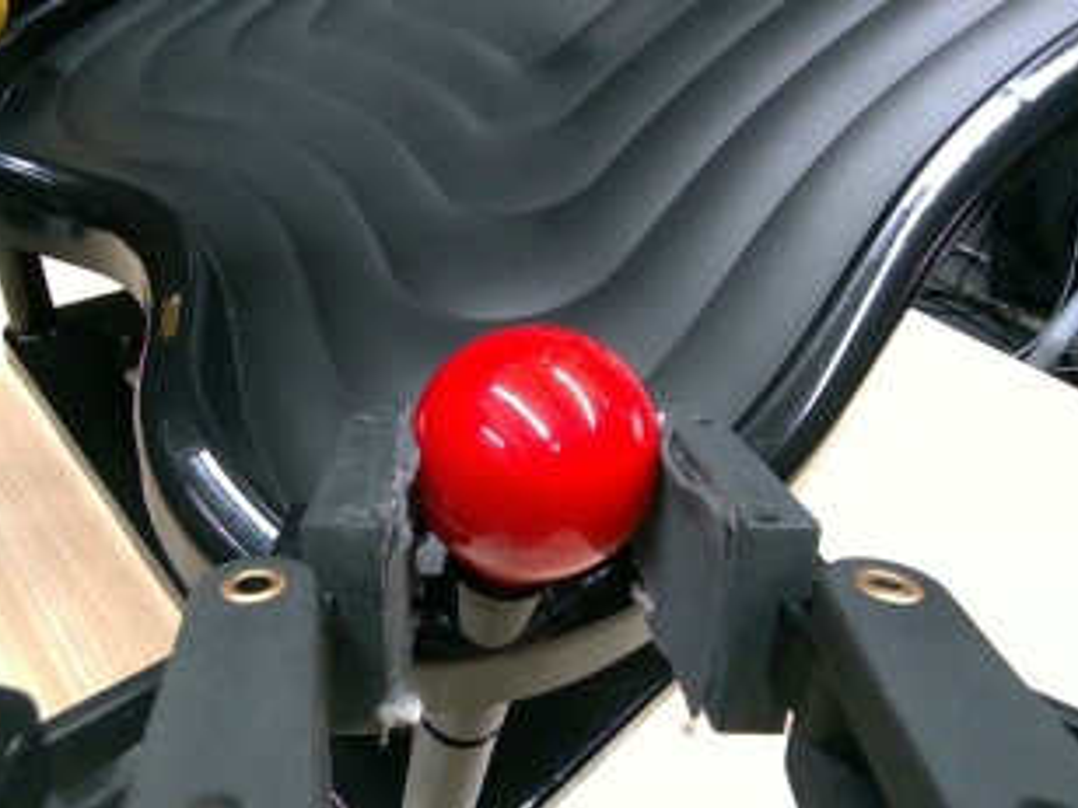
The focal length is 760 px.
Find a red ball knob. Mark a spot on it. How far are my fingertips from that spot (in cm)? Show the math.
Where the fingertips would meet: pixel (520, 478), depth ≈ 11.2 cm
Red ball knob: pixel (537, 417), depth ≈ 8.1 cm
Forward = object depth - fingertip depth = 8.1 - 11.2 = -3.1 cm
Right of the fingertips ≈ -0.1 cm
Down from the fingertips ≈ -0.9 cm
Distance = √(forward² + right² + down²) = √((-3.1)² + (-0.1)² + (-0.9)²) = 3.2 cm
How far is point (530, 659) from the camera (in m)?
0.100
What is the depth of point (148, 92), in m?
0.226
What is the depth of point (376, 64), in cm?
20.3
